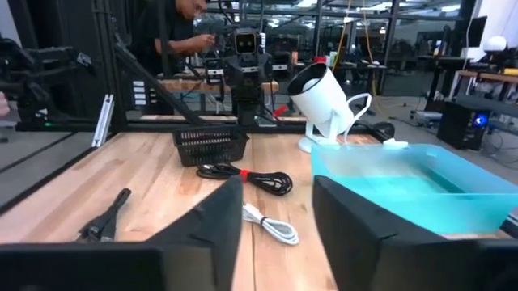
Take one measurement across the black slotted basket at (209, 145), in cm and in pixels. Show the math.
Actual span: about 15.0 cm
Edges: (177, 148), (247, 140)
Span in pixels = sqrt((247 - 177)^2 + (148 - 140)^2) = 70 px
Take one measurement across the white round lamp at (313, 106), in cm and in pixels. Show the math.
Actual span: about 17.4 cm
Edges: (287, 89), (348, 130)
Span in pixels = sqrt((348 - 287)^2 + (130 - 89)^2) = 73 px
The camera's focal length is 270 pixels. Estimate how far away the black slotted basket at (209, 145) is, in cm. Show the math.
Depth = focal length * actual span / span in pixels = 270 * 15.0 / 70 = 57.9 cm
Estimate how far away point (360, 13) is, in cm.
408.9
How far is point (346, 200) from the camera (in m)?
0.081
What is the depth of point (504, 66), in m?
2.997
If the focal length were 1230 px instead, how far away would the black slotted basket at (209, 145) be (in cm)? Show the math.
Depth = focal length * actual span / span in pixels = 1230 * 15.0 / 70 = 263.6 cm
